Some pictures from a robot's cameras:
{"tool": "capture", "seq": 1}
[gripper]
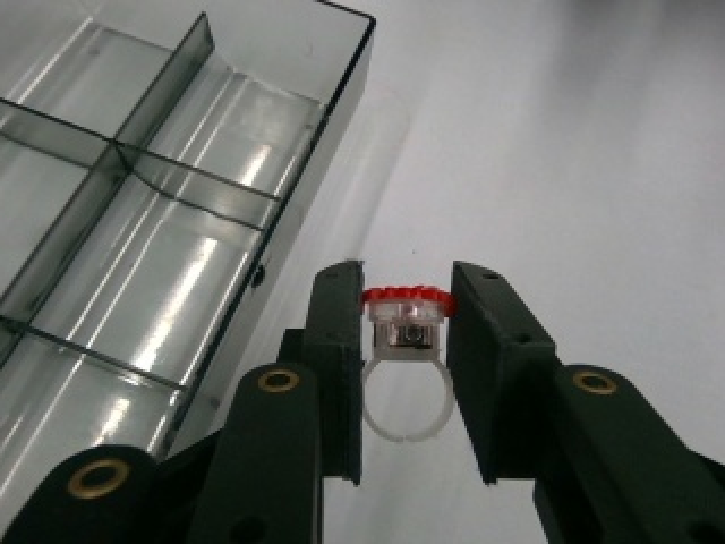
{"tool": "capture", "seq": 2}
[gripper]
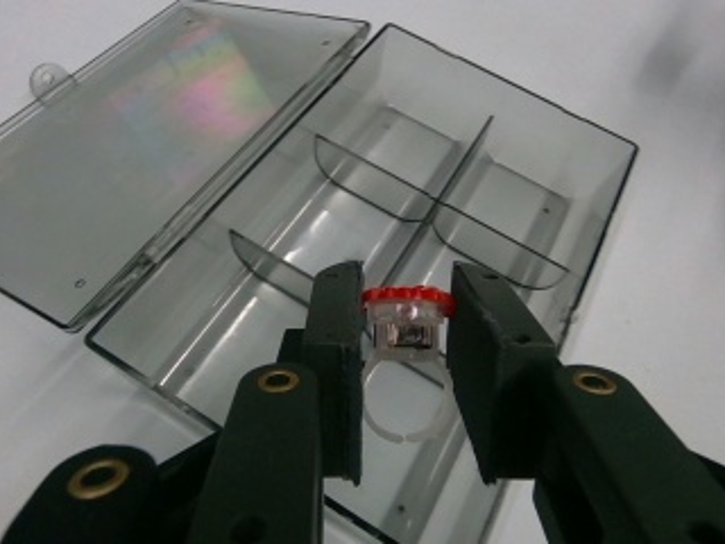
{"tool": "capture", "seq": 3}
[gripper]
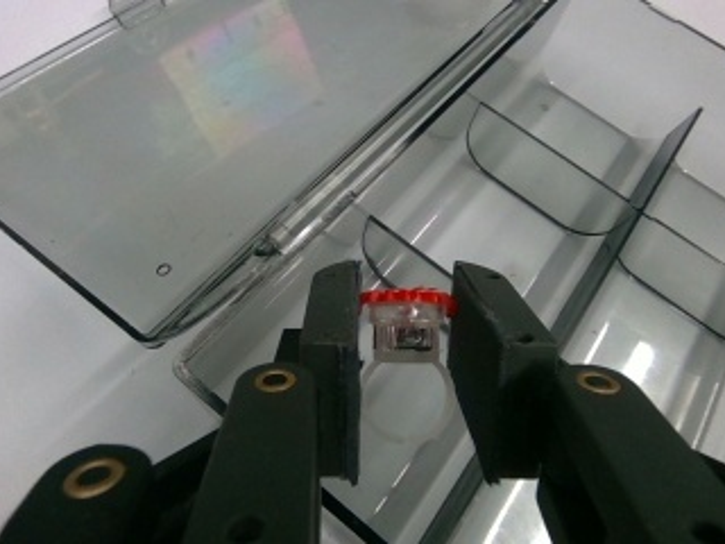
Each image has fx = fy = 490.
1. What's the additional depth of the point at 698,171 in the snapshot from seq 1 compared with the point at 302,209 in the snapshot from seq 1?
43mm
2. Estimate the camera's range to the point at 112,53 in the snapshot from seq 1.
191mm
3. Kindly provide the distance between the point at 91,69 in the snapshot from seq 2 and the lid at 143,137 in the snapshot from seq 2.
53mm
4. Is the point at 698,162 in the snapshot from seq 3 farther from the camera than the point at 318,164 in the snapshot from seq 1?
yes
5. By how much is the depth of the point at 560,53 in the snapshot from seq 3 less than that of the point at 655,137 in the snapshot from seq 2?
85mm
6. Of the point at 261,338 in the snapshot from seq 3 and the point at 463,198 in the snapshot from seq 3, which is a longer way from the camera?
the point at 463,198 in the snapshot from seq 3
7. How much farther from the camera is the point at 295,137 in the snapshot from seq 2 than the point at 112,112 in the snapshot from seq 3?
35mm
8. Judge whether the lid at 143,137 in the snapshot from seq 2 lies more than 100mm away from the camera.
yes
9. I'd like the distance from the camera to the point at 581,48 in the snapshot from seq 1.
219mm
